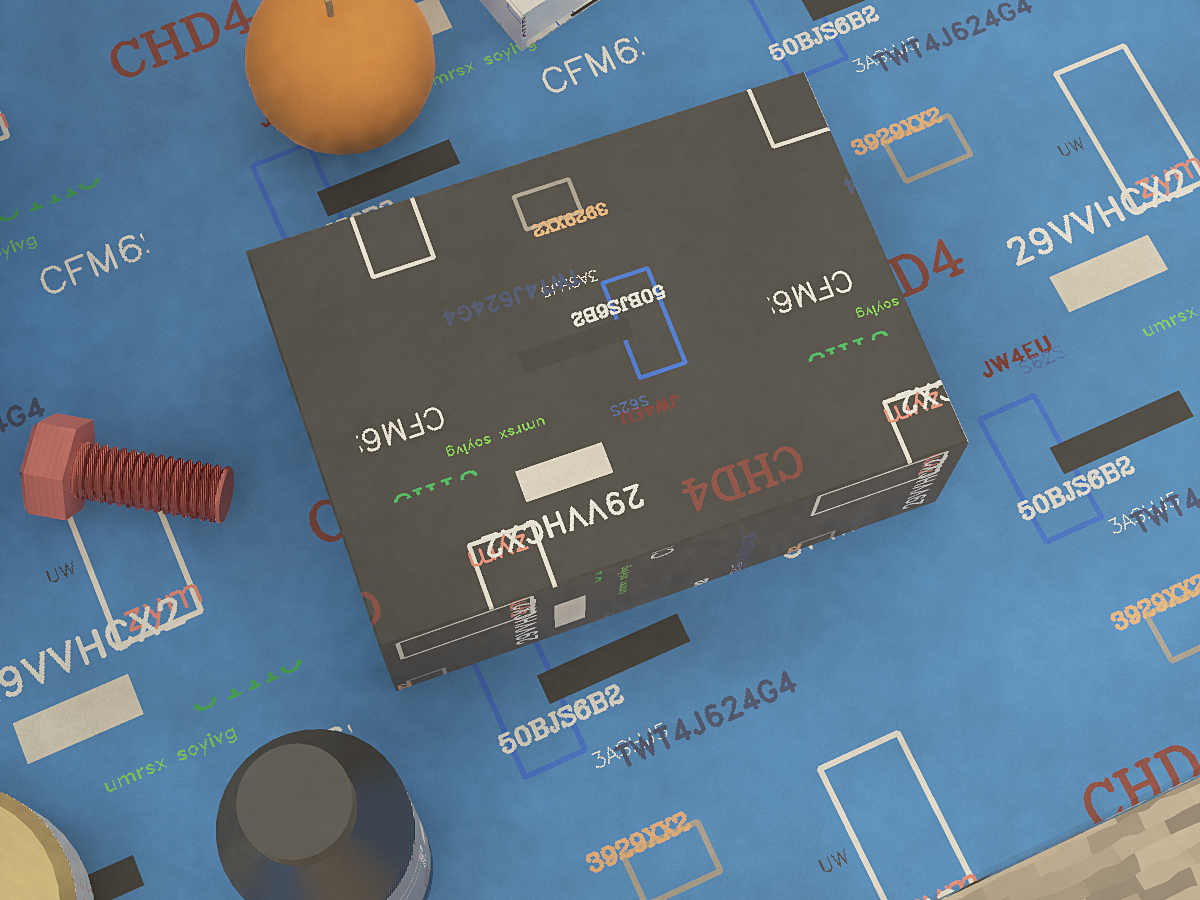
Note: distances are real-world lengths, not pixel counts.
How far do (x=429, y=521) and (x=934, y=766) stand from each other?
18.7 centimetres

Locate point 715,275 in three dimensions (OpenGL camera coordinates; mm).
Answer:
(37, 56, -667)

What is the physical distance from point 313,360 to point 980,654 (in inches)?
9.50

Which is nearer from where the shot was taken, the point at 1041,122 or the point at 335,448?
the point at 335,448

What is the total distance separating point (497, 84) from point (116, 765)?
0.278 m

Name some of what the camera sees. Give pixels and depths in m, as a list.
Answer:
- bottle [321,824]: 0.533 m

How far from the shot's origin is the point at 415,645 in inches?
25.16

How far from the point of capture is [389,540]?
63.7 centimetres

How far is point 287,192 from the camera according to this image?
74.4cm

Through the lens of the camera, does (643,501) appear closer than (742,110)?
Yes

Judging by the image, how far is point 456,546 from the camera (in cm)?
63.7

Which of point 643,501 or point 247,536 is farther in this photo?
point 247,536

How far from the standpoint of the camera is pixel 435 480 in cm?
64.3

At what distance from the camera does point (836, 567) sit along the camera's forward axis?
702mm

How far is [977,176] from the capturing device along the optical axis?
0.750 meters

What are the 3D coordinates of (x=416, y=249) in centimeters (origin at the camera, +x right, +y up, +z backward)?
(-5.9, 6.5, -66.8)

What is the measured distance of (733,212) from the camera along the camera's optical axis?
2.211ft

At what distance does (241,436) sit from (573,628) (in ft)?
0.437
